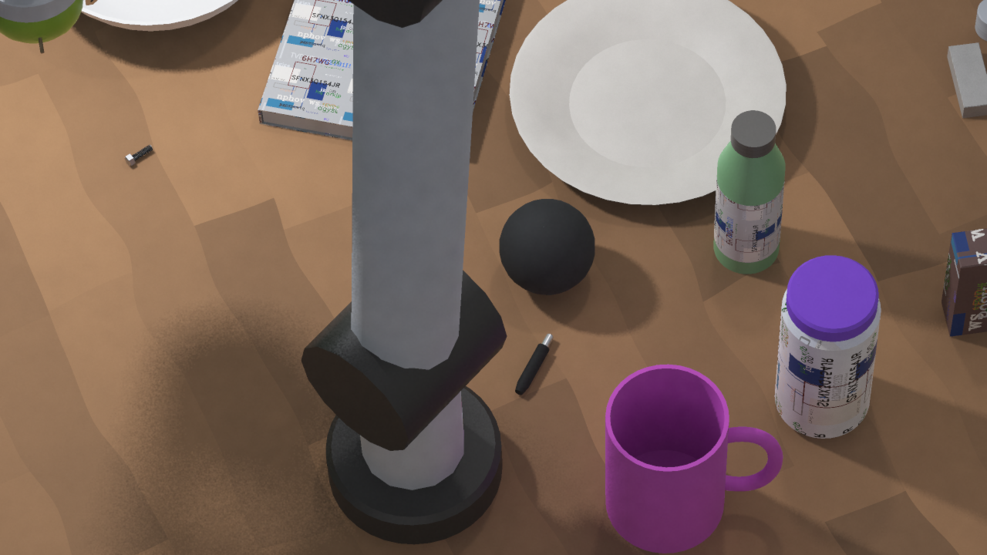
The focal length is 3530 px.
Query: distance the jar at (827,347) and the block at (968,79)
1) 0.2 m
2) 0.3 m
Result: 2)
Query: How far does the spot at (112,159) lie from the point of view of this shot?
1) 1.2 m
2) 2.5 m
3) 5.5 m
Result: 2)
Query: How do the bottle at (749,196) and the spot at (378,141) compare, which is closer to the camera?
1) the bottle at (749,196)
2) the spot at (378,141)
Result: 2)
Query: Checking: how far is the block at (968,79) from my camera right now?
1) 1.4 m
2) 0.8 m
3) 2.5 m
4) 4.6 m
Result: 3)
